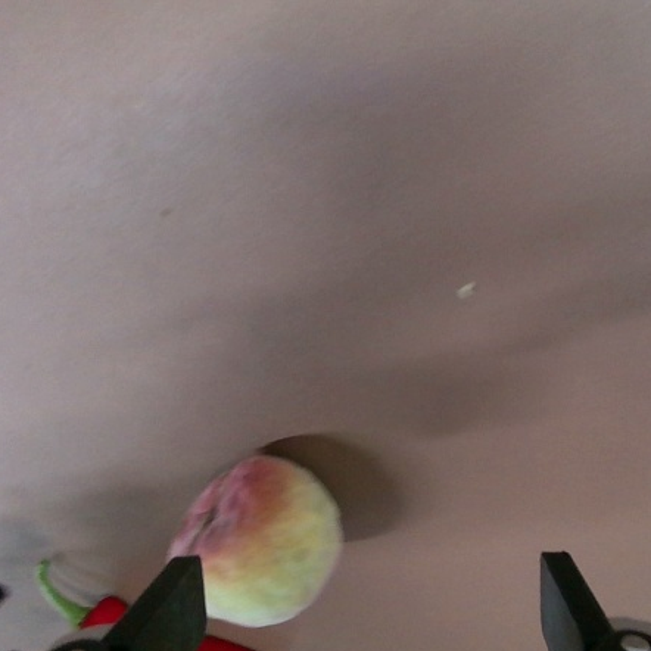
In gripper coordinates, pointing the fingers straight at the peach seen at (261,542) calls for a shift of 5.3 cm left and 3.1 cm down.
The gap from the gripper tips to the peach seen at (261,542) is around 10.1 cm.
